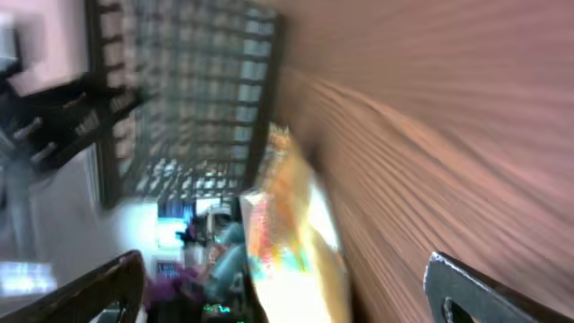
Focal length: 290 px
Quick one: depth of the surface at (452, 158) in inches? No need to be exact. Just the number.

5

I'm checking: the surface at (369, 82) further than 20 inches from the camera?

Nope.

How far back is the surface at (236, 89) relative to the surface at (312, 299), as seen by the camera in inches? No need to be exact. Just the number.

10

The surface at (136, 140) or the surface at (354, 301): which one is farther away from the camera?

surface at (136, 140)

I'd like the distance from the camera to the surface at (117, 159). In inches, please. No need to be exact. Just the number.

18

From the surface at (117, 159), how far is the surface at (452, 158) in inches? No need to be exact. Just the number.

18

